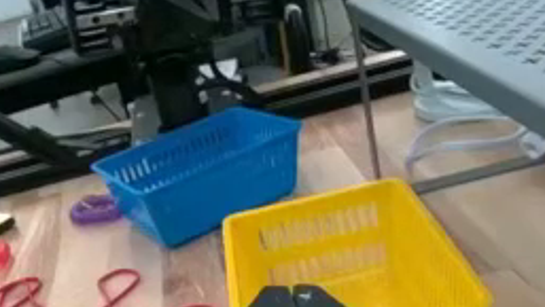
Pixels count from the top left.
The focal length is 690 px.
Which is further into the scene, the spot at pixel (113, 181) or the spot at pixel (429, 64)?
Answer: the spot at pixel (113, 181)
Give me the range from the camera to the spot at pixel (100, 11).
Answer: 549 millimetres
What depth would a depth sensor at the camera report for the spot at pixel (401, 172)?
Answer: 579 millimetres
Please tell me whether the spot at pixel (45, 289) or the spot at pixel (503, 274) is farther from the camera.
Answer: the spot at pixel (45, 289)
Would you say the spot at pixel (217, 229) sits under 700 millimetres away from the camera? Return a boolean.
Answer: true
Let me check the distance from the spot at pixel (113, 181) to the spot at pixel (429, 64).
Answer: 301 millimetres
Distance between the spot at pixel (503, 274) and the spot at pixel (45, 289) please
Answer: 329 millimetres
